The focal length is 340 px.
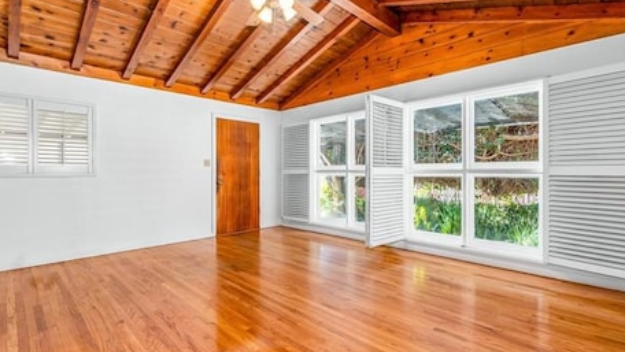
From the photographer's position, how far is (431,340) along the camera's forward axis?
239 cm

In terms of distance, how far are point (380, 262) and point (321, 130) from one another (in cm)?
285

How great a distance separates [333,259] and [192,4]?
3489 mm

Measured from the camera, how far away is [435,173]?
4603 millimetres

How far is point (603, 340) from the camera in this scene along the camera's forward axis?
2403 mm

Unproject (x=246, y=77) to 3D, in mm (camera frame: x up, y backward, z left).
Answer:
(1675, -5650, 1132)

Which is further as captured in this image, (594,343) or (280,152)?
(280,152)

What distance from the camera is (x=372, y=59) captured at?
5.25m

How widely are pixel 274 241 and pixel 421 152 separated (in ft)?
8.57

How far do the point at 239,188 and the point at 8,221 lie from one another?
129 inches

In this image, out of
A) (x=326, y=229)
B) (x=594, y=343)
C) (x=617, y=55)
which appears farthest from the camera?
(x=326, y=229)

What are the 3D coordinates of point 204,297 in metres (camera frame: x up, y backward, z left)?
(-1.10, -3.11, 0.99)

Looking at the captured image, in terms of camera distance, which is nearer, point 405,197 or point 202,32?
point 202,32

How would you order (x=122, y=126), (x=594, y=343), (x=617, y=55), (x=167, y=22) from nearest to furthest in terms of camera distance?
(x=594, y=343) → (x=617, y=55) → (x=167, y=22) → (x=122, y=126)

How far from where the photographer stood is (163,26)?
4.05 m

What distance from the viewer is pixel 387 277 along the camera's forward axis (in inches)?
145

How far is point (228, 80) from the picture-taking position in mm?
5618

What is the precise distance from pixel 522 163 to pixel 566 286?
129cm

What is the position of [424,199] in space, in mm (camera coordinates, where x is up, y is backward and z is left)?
(-313, -4797, -1541)

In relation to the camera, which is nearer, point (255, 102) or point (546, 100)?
point (546, 100)

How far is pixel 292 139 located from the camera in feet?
21.8

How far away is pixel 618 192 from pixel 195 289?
4.01 meters

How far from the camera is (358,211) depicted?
5738mm
